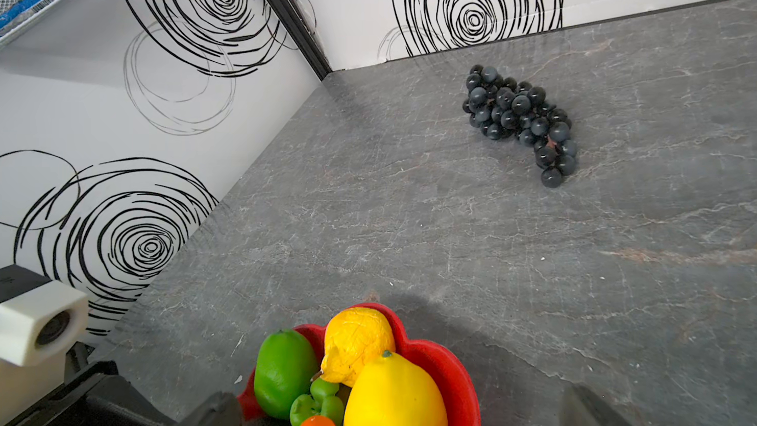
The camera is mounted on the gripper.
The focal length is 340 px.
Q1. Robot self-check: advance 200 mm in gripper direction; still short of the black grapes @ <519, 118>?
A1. yes

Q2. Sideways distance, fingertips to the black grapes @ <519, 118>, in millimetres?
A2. Looks like 133 mm right.

